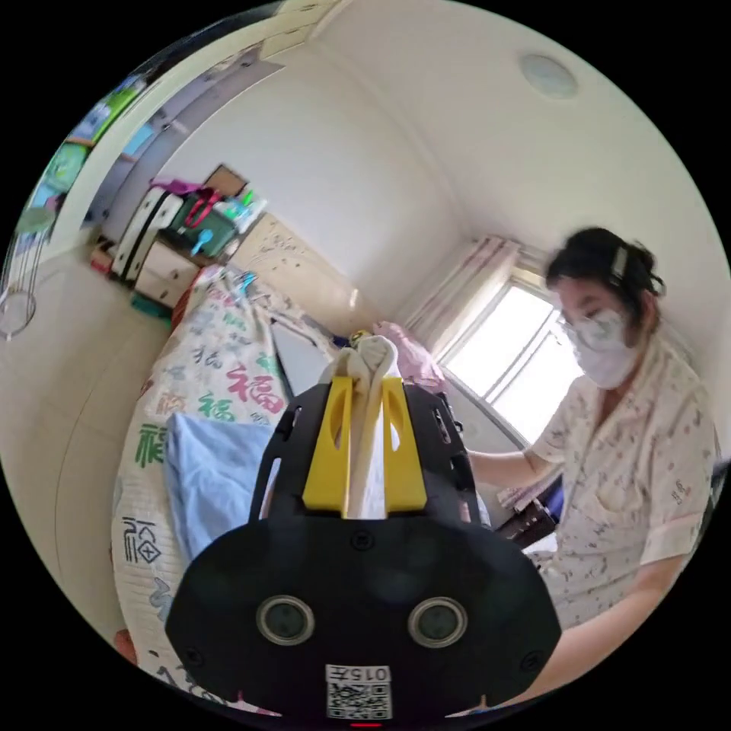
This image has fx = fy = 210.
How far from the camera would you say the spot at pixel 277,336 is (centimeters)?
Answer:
180.2 cm
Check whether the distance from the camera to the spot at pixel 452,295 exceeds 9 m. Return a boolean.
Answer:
false
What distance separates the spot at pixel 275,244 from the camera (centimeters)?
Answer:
241.5 cm
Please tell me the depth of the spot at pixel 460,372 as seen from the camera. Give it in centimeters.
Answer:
356.0 cm
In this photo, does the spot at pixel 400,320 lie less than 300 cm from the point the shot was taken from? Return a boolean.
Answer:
false
